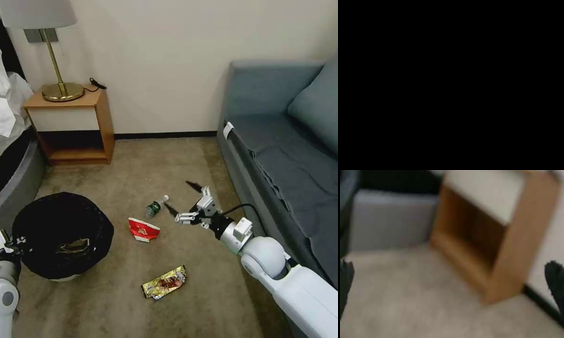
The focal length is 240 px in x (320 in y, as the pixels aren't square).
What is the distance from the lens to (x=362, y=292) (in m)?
0.78

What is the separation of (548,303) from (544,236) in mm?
234

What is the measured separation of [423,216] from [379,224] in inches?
9.47

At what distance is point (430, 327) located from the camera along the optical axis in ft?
2.55

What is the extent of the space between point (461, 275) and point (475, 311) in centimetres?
17.8

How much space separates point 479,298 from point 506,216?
0.935 feet

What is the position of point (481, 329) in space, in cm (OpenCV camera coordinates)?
(10.7, 21.0, 87.4)

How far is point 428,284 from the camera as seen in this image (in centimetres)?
96.5

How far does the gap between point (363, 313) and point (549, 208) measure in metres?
0.83

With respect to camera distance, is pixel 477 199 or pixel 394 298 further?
pixel 477 199

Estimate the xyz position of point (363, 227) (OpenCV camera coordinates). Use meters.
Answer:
(-0.351, -0.079, 0.912)

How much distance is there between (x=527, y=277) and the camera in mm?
1186

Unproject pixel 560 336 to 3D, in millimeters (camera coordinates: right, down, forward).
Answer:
(457, 266, 1032)

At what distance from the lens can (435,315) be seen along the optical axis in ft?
2.75

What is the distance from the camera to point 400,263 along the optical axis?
100.1 cm

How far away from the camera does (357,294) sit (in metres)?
0.77

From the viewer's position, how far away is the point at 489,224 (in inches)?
50.05

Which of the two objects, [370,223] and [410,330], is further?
[370,223]

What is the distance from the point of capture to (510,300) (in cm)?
111.2

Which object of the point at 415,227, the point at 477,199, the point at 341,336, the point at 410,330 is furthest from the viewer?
the point at 415,227

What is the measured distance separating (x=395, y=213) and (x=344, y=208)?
0.67 meters

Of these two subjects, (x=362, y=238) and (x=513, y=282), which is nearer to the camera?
(x=362, y=238)

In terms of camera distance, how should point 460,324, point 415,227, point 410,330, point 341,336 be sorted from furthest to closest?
point 415,227 → point 460,324 → point 410,330 → point 341,336
